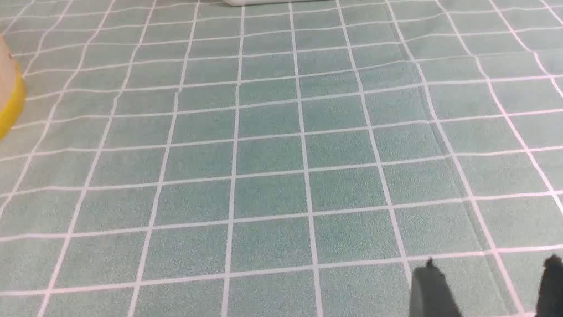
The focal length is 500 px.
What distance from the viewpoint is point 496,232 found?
0.915ft

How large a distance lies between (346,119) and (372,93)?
0.040 meters

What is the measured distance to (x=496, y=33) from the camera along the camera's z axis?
1.483ft

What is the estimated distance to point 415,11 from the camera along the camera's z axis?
1.635ft

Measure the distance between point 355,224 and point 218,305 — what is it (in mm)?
92

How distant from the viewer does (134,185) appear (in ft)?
1.144

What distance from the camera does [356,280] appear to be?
0.869ft

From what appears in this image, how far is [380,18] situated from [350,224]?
0.889ft

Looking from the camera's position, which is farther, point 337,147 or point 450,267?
point 337,147

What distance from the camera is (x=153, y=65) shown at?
477 millimetres

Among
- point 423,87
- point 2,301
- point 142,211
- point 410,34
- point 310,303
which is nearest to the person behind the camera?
point 310,303

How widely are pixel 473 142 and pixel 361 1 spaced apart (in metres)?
0.246

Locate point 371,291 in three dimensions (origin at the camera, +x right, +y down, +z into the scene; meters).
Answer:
(0.047, 0.070, 0.258)

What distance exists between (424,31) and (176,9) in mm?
273

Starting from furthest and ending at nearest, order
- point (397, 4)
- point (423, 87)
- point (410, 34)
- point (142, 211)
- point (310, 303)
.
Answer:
point (397, 4)
point (410, 34)
point (423, 87)
point (142, 211)
point (310, 303)

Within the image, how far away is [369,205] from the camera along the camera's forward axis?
1.001 ft

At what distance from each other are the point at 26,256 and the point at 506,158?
0.309m

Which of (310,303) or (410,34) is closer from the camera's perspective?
(310,303)

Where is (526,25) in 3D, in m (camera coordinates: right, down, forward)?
(0.222, -0.121, 0.459)

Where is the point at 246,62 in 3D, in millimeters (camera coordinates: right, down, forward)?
(-32, -86, 459)

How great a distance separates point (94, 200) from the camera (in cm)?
34.3

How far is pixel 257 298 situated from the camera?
0.264 m
